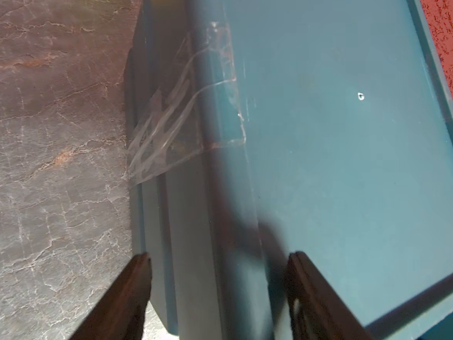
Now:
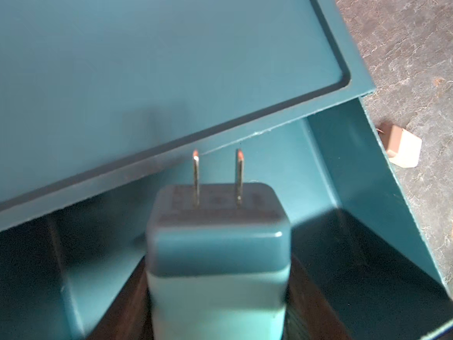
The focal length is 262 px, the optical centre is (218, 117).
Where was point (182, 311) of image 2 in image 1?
out of view
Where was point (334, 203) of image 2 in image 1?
hidden
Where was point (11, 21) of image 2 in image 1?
[296, 158]
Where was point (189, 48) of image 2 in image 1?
[406, 209]
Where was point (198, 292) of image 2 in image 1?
out of view
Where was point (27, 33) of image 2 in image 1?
[307, 174]
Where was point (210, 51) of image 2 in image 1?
[417, 214]
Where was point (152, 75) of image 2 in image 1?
[388, 233]
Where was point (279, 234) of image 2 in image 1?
moved
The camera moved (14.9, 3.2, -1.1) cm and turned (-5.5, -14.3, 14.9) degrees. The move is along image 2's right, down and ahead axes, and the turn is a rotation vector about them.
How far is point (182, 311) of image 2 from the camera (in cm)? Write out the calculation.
Match in image 1: out of view, so can't triangulate
Depth ≈ 7.3 cm
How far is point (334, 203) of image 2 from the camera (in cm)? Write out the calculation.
Match in image 1: hidden, so can't triangulate
Depth ≈ 18.3 cm
